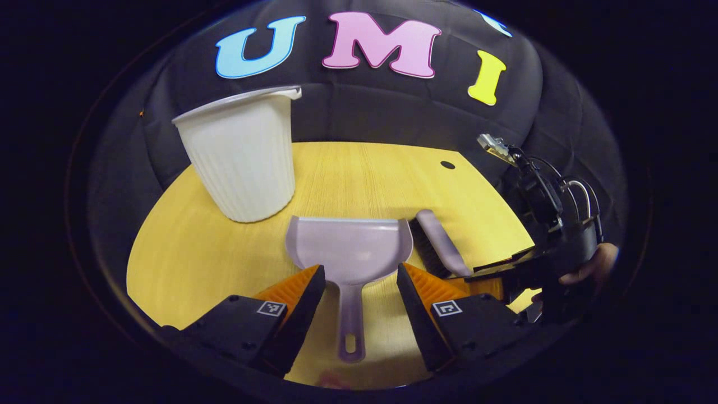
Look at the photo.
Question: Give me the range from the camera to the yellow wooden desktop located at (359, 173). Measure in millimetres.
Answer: around 464 mm

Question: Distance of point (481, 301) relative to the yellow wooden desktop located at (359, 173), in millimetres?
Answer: around 430 mm

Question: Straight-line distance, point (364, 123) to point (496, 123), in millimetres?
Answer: around 638 mm

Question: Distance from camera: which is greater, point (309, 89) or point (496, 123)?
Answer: point (496, 123)

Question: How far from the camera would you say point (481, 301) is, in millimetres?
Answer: around 69 mm

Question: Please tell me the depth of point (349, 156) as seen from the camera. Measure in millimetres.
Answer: around 540 mm

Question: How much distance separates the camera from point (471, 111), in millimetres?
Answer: around 544 mm

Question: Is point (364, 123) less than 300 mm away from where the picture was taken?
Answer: nope

